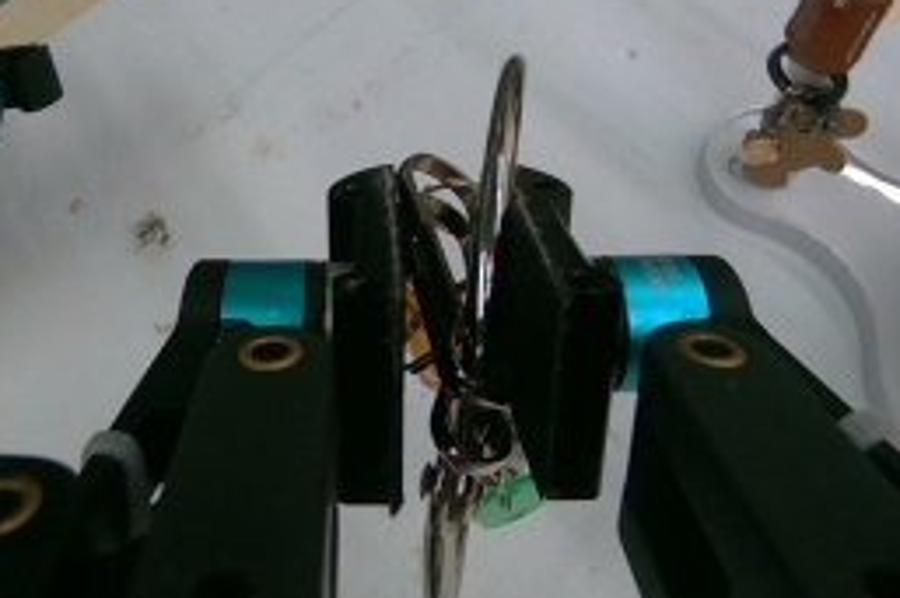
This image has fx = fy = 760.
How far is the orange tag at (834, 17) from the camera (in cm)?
21.7
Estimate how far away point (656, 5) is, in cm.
40.0
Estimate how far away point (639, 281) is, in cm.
8.2
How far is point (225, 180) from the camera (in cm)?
40.3
